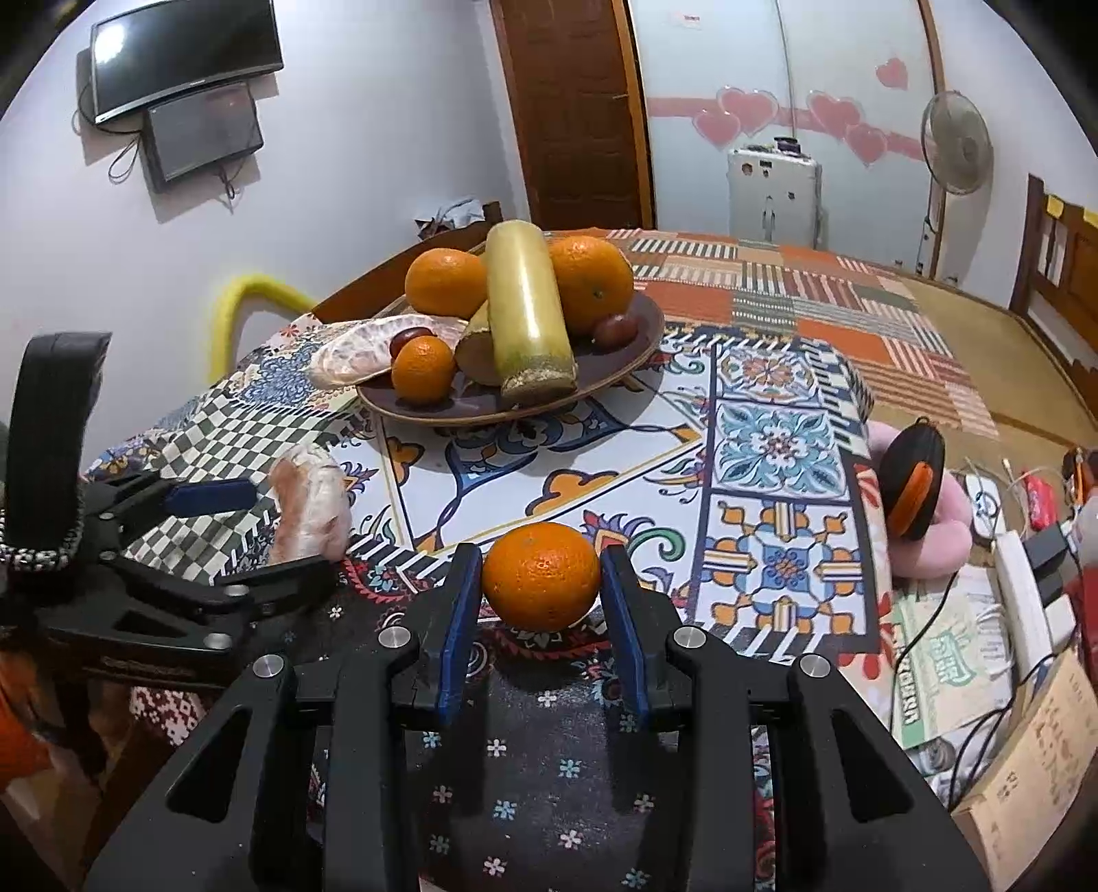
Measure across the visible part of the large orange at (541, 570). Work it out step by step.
Real size ≈ 3.0 cm
Edges: (541, 522), (541, 631)
Size in pixels = 631 - 522 = 109 px
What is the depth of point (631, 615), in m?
0.087
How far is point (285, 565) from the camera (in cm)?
13.4
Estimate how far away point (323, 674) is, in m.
0.068
